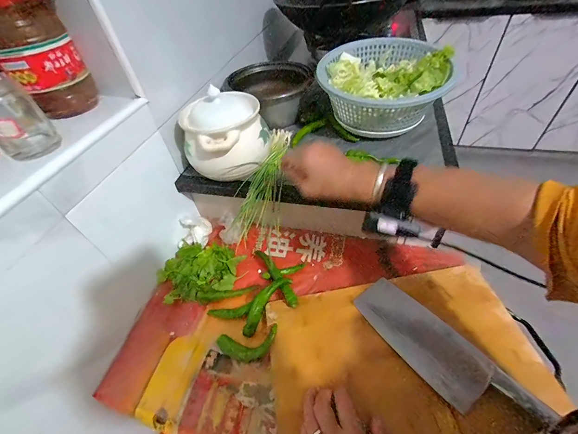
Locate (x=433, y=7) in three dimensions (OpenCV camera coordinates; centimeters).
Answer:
(77.4, -112.2, 145.6)

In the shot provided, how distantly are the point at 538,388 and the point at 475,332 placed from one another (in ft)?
0.299

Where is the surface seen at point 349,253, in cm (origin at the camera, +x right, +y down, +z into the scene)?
(12.7, 7.6, 56.7)

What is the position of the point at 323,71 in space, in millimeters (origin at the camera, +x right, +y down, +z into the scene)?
(76, -319, 596)

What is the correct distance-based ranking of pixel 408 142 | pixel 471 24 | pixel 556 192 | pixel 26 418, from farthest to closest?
pixel 471 24 > pixel 26 418 > pixel 408 142 > pixel 556 192

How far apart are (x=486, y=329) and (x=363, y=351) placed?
0.657 feet

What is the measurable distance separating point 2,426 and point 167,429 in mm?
694

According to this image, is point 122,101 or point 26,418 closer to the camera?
point 122,101

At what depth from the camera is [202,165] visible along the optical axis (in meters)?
0.528

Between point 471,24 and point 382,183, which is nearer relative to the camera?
point 382,183

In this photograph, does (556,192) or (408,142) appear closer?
(556,192)

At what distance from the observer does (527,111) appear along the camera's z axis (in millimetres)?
1515

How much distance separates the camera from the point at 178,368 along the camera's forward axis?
0.468 metres

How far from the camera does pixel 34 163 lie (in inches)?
15.49

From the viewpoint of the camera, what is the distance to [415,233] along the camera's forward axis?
1.194 feet

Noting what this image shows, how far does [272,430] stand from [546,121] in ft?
6.624

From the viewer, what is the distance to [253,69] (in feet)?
2.251

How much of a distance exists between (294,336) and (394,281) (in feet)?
0.680

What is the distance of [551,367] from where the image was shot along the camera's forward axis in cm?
39.3

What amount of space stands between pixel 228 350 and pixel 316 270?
0.220 meters

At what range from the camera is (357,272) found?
1.775 ft

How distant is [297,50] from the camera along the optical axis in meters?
0.949

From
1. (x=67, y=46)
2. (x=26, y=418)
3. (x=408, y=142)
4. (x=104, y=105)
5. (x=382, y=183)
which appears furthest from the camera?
(x=26, y=418)
